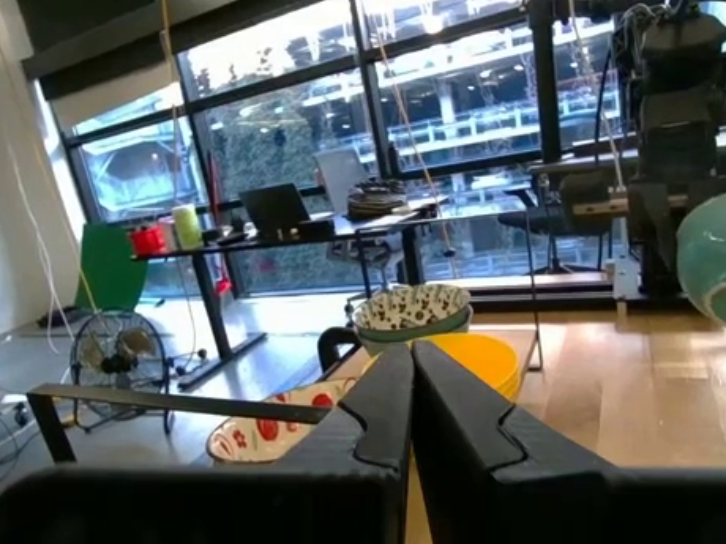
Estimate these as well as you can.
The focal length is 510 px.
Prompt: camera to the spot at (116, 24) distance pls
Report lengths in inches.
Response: about 141.4 inches

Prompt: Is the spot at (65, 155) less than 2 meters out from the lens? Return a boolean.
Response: false

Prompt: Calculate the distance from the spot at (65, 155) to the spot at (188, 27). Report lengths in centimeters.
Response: about 151.4 centimeters

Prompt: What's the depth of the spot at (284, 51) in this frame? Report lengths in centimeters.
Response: about 343.8 centimeters

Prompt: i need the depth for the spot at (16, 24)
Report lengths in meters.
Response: about 3.810 meters

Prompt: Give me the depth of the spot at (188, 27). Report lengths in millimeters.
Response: about 3528 millimeters

